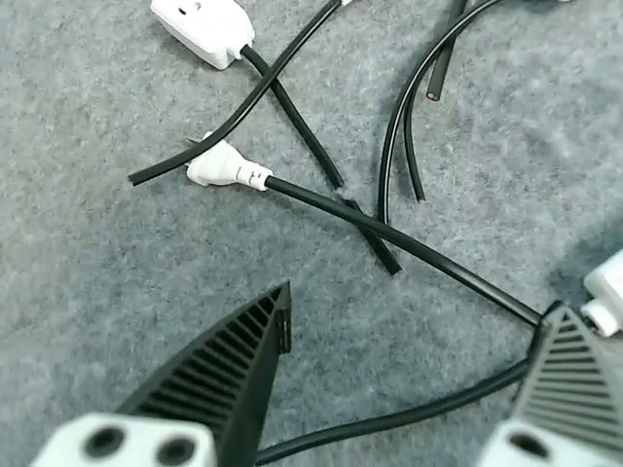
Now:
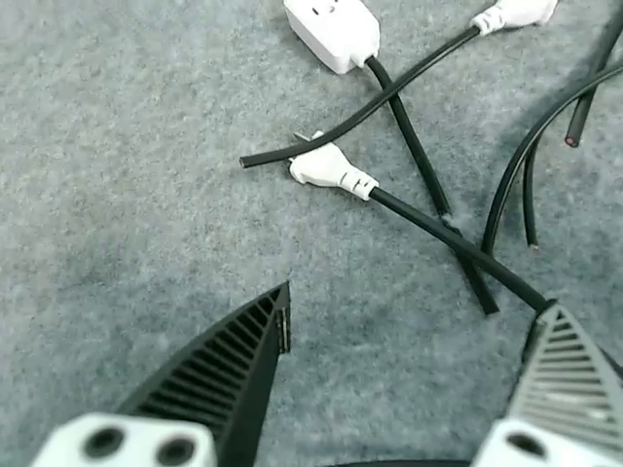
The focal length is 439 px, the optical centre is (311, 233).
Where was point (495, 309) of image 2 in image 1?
[398, 268]
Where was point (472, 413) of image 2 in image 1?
[393, 369]
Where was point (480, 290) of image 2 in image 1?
[382, 253]
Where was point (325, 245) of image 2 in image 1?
[236, 241]
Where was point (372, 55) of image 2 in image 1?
[246, 45]
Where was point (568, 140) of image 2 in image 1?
[429, 95]
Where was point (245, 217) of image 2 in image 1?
[158, 230]
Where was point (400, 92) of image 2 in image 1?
[280, 77]
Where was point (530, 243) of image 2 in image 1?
[419, 199]
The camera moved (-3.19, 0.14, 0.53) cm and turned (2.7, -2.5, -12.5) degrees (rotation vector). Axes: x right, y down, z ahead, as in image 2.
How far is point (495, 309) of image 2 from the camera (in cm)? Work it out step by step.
Same point in image 1: (398, 268)
Lens distortion: small
Without the rotation = (398, 268) rotated by (-2.7, 2.5, 12.5) degrees = (406, 310)
Shift in x = 406 − 495 = -89 px
Pixels from centre = 406 − 311 = 95 px
Depth = (focal length × move right − pixels from centre × move ahead) ÷ shift = (439 × (-3.19) − 95 × 0.53) ÷ (-89) = (-1400.41 − 50.35) ÷ (-89) = -1450.76 ÷ (-89) = 16.3 cm
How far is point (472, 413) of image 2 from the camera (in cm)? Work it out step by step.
Same point in image 1: (393, 369)
Lens distortion: small
Without the rotation = (393, 369) rotated by (-2.7, 2.5, 12.5) degrees = (380, 410)
Shift in x = 380 − 472 = -92 px
Pixels from centre = 380 − 311 = 69 px
Depth = (focal length × move right − pixels from centre × move ahead) ÷ shift = (439 × (-3.19) − 69 × 0.53) ÷ (-92) = (-1400.41 − 36.57) ÷ (-92) = -1436.98 ÷ (-92) = 15.6 cm
